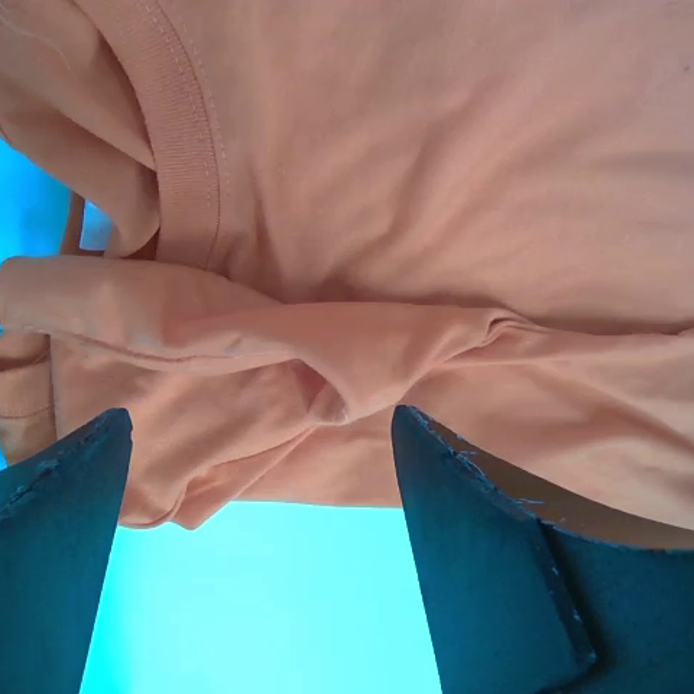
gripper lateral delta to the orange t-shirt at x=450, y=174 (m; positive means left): -0.065
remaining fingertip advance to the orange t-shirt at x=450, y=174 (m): 0.087
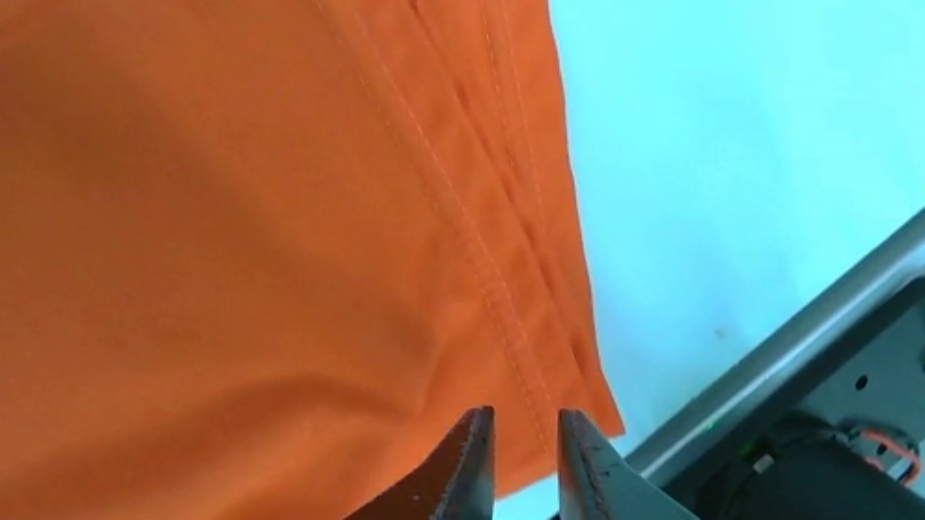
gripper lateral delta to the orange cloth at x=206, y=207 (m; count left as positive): +0.070
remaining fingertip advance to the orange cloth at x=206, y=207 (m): 0.043
